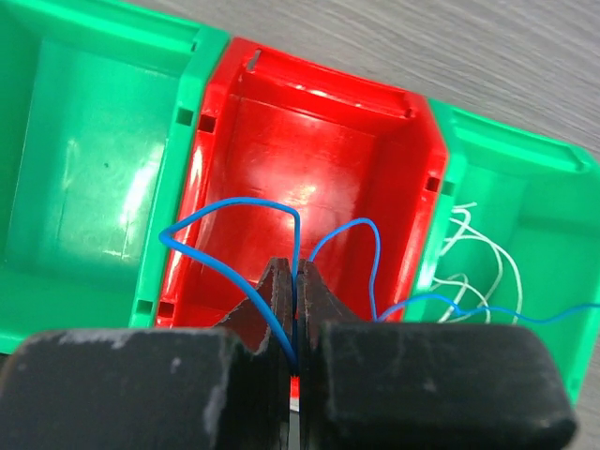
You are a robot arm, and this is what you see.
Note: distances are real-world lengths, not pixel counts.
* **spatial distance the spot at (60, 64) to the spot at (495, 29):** 11.2 in
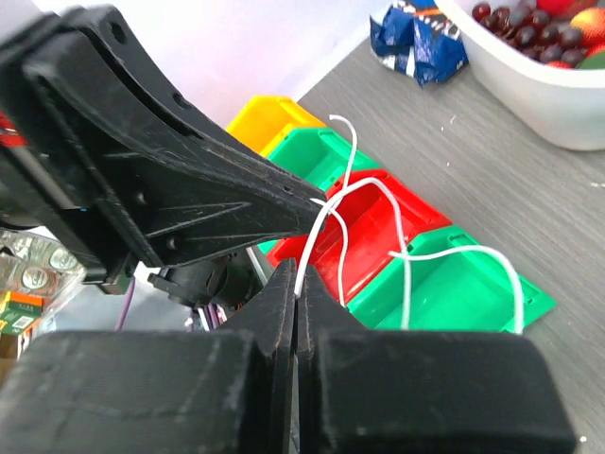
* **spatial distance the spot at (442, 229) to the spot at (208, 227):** 11.1 in
